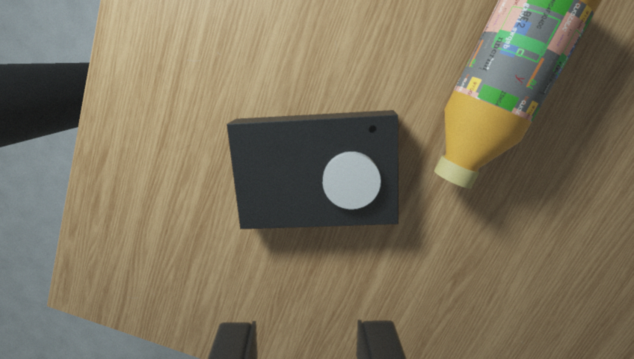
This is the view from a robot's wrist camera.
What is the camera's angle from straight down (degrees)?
17

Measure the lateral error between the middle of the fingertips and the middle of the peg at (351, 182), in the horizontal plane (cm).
1.9

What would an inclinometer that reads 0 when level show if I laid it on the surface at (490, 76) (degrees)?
40

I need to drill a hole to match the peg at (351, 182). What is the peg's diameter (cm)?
4.4

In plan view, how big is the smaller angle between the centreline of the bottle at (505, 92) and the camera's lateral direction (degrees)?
68

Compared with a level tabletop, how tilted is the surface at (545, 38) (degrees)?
2

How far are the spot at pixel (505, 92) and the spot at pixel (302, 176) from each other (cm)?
15.4

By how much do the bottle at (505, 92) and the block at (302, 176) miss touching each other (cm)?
2.7

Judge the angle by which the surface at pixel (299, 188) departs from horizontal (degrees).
0

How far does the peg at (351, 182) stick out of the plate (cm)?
0.8

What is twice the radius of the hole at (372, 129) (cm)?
0.6

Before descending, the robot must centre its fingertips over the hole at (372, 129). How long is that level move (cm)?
5.3

